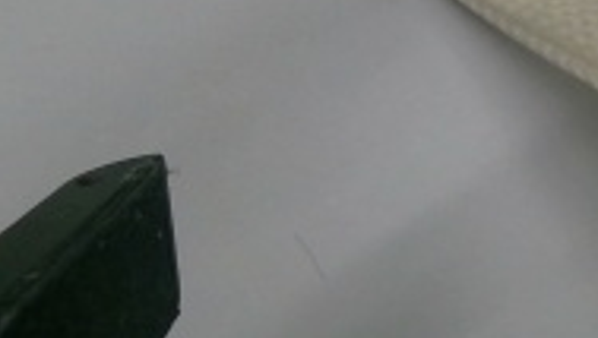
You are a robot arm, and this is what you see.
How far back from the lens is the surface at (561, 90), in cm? 18.1 centimetres
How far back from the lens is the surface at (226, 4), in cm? 21.0 centimetres
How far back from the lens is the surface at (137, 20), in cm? 21.2 centimetres
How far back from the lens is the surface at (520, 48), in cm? 18.9 centimetres
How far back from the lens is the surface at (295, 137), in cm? 18.6 centimetres
